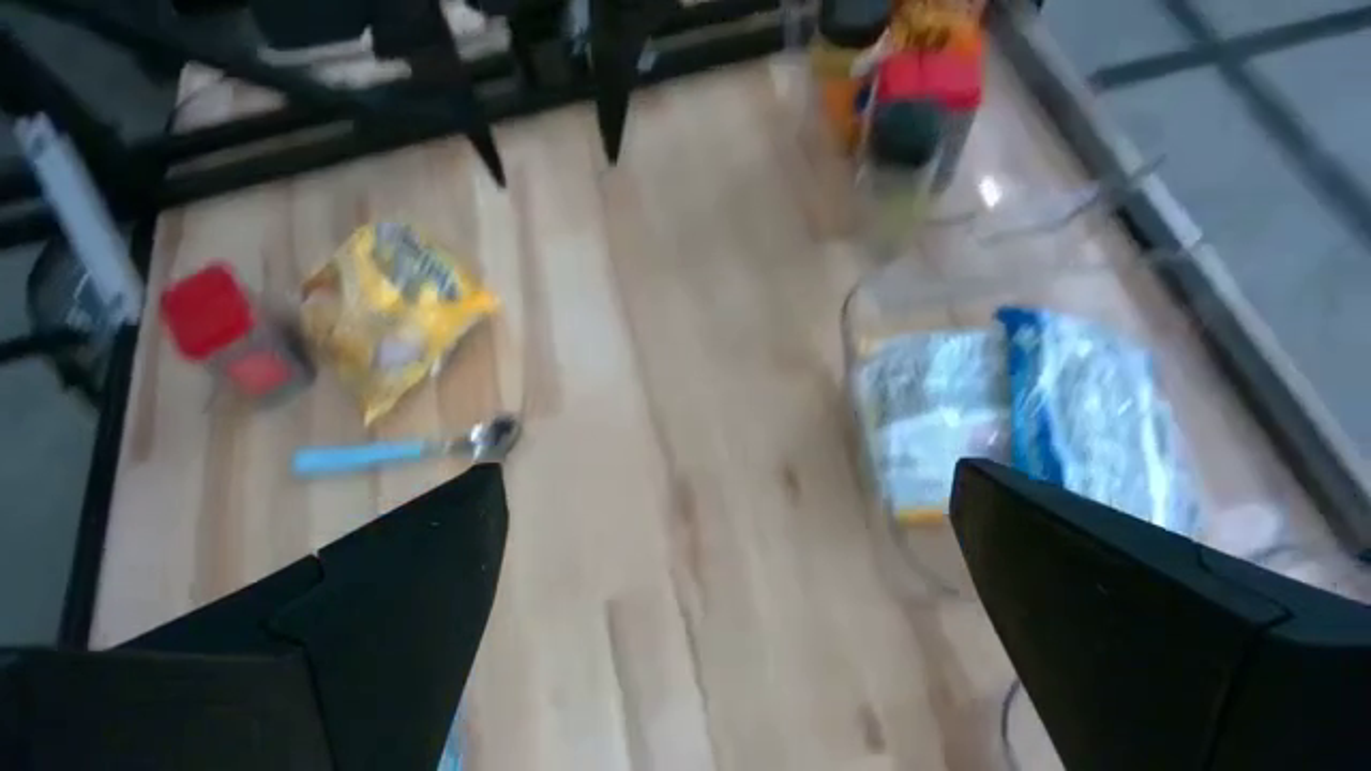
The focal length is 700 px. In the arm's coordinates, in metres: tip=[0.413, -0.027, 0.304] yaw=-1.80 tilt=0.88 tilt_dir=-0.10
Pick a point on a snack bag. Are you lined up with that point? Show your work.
Snack bag: pixel (393, 307)
Spot straight below the gripper: (789, 694)
Offset right in the picture ≈ -0.246 m
Offset up in the picture ≈ 0.235 m
Picture right, in the arm's axes = (cos(yaw), sin(yaw)) = (cos(-1.80), sin(-1.80)) = (-0.227, -0.974)
Picture up, in the arm's axes = (-sin(yaw), cos(yaw)) = (0.974, -0.227)
Move = offset right * picture right + offset up * picture up = -0.246 * (-0.227, -0.974) + 0.235 * (0.974, -0.227) = (0.285, 0.186) m
New position = tip + move = (0.413, -0.027) + (0.285, 0.186) = (0.698, 0.159) m
Length of the move = sqrt(0.285^2 + 0.186^2) = 0.340 m
Lined up (within 0.02 m)? 0.340 >= 0.02, so no
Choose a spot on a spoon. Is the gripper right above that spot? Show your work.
Spoon: pixel (483, 446)
Spot straight below the gripper: (789, 694)
Offset right in the picture ≈ -0.187 m
Offset up in the picture ≈ 0.148 m
Picture right, in the arm's axes = (cos(yaw), sin(yaw)) = (cos(-1.80), sin(-1.80)) = (-0.227, -0.974)
Picture up, in the arm's axes = (-sin(yaw), cos(yaw)) = (0.974, -0.227)
Move = offset right * picture right + offset up * picture up = -0.187 * (-0.227, -0.974) + 0.148 * (0.974, -0.227) = (0.187, 0.149) m
New position = tip + move = (0.413, -0.027) + (0.187, 0.149) = (0.600, 0.122) m
Length of the move = sqrt(0.187^2 + 0.149^2) = 0.239 m
Lined up (within 0.02 m)? 0.239 >= 0.02, so no
